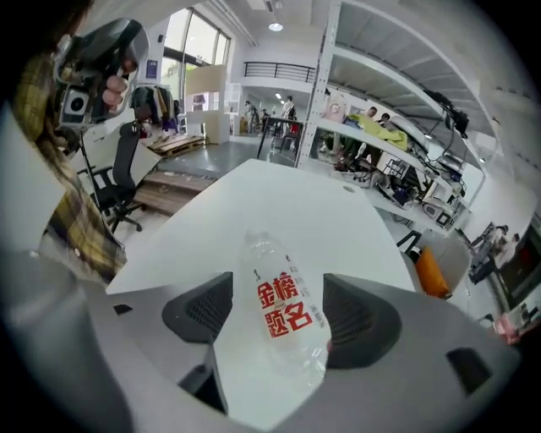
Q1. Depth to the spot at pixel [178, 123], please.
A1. 8.1 feet

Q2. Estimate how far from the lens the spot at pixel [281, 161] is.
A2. 7.4 feet

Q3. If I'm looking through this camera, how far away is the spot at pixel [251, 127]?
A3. 16.3 feet

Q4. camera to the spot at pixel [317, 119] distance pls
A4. 1.9 feet

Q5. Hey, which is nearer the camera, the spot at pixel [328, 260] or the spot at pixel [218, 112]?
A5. the spot at pixel [328, 260]

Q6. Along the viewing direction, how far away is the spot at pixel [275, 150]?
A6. 9.6 feet

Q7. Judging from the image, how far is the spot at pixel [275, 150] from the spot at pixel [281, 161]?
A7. 2.9 feet

